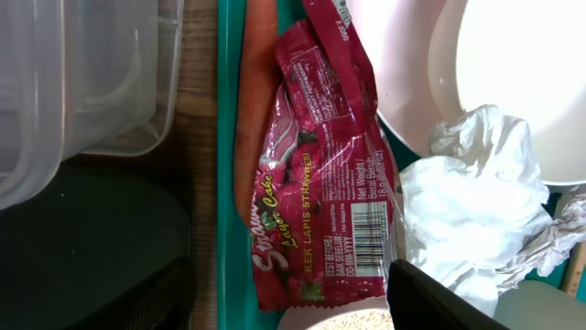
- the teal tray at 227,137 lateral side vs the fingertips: Left.
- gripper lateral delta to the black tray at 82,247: 12.7 cm left.
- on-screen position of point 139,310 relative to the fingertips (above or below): Below.
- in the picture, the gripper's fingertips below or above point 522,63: Below.
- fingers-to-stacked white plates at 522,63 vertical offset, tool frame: 5.1 cm up.
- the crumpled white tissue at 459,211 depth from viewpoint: 12.9 cm.
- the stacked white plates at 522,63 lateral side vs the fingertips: Right.
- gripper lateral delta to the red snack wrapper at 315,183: 1.1 cm right.
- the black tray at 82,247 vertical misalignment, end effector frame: 5.1 cm down.
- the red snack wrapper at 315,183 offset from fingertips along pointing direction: 5.7 cm.
